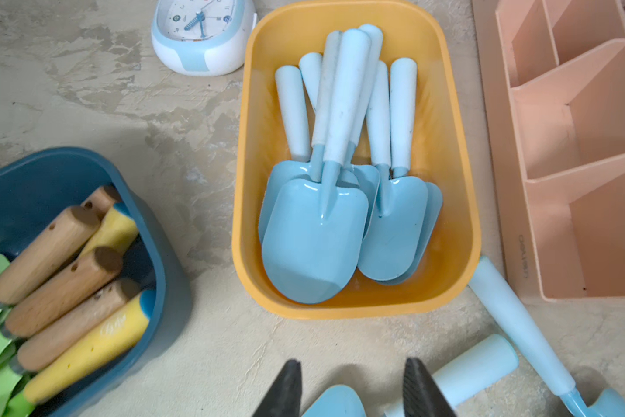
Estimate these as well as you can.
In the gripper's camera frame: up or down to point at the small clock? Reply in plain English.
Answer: It's up.
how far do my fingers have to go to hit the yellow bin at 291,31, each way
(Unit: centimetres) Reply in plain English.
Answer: Go 5.8 cm to the left, 10.8 cm up and 24.7 cm forward.
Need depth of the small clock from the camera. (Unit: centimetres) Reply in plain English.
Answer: Estimated at 30.1 cm.
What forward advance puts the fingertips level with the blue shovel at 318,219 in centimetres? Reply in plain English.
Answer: 14.1 cm forward.
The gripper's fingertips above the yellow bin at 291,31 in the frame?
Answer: No.
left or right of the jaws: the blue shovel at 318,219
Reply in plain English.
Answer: Left for the blue shovel at 318,219.
